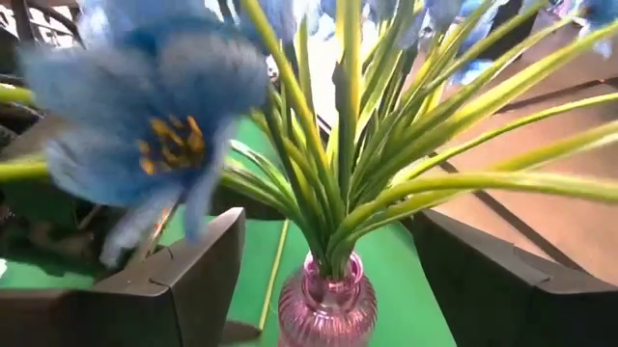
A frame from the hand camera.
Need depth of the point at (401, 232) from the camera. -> Approx. 34.1 centimetres
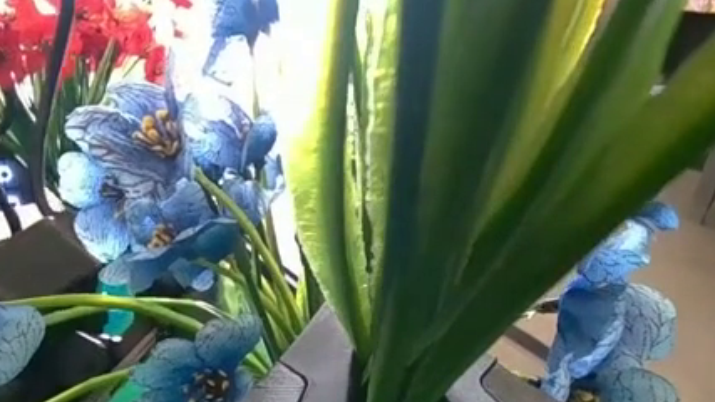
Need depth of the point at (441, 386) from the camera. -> Approx. 6.9 centimetres
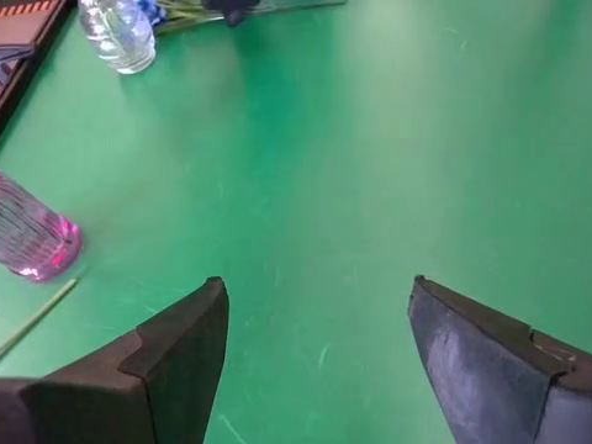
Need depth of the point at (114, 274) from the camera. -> Approx. 34.8 centimetres
